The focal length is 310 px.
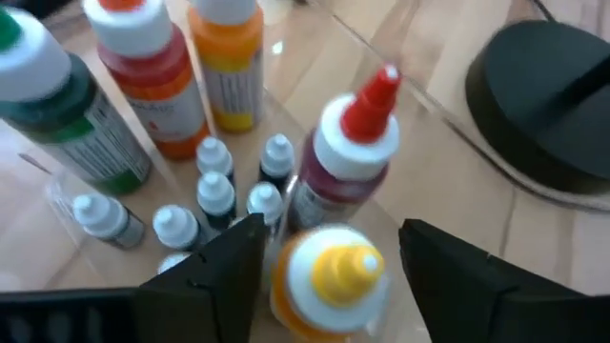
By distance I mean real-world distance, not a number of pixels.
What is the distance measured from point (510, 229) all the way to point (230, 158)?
18.7 cm

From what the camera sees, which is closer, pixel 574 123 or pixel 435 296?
pixel 435 296

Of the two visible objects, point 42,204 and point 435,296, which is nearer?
point 435,296

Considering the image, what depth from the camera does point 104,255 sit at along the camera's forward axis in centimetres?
16.6

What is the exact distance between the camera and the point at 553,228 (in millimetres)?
209

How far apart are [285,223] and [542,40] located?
0.26m

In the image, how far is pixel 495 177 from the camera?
221 millimetres

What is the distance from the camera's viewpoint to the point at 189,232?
13.9cm

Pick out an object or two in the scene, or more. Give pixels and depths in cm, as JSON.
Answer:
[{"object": "green bottle", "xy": [57, 109], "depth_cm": 11.2}, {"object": "red nozzle", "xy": [366, 116], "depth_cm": 9.0}, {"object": "yellow-capped bottle", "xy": [328, 279], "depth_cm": 7.7}, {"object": "orange bottle", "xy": [229, 62], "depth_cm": 14.8}, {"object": "red-orange bottle", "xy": [152, 81], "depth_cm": 12.9}]

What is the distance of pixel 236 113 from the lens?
186 mm

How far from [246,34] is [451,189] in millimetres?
163

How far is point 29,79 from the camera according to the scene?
0.330 ft

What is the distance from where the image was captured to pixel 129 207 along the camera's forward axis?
17.9 centimetres

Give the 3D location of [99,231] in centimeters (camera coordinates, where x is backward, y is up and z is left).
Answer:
(-13.6, -2.5, 9.3)

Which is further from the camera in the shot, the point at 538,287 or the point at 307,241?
the point at 307,241

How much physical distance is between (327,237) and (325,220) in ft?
0.17

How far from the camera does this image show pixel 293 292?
0.08 meters

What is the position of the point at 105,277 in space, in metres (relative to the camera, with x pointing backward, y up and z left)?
(-0.162, -0.055, 0.107)
